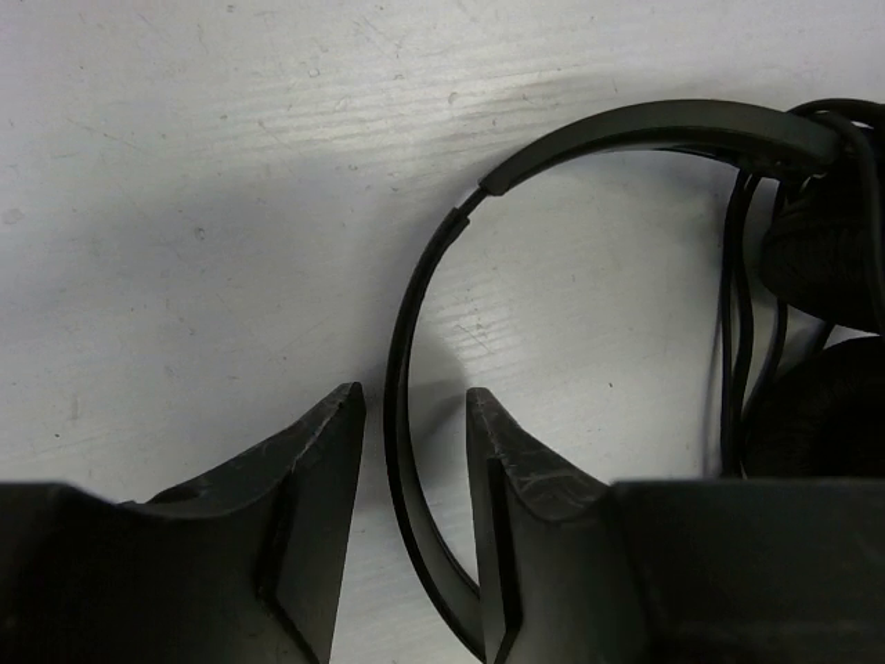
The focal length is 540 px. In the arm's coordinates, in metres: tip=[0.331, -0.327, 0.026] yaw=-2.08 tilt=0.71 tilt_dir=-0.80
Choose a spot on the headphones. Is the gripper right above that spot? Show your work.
Headphones: at (812, 422)
Where the gripper would land: (411, 396)
Gap right in the picture ≈ 0.116 m
Gap up in the picture ≈ -0.012 m
Picture right, in the arm's axes = (cos(yaw), sin(yaw)) = (cos(-2.08), sin(-2.08)) = (-0.487, -0.873)
Picture up, in the arm's axes = (-sin(yaw), cos(yaw)) = (0.873, -0.487)
Move = gap right × picture right + gap up × picture up = 0.116 × (-0.487, -0.873) + (-0.012) × (0.873, -0.487) = (-0.067, -0.095) m
New position = tip + move = (0.331, -0.327) + (-0.067, -0.095) = (0.264, -0.422) m
Length of the move = √((-0.067)² + (-0.095)²) = 0.116 m
Lined up (within 0.02 m)? 0.116 ≥ 0.02, so no
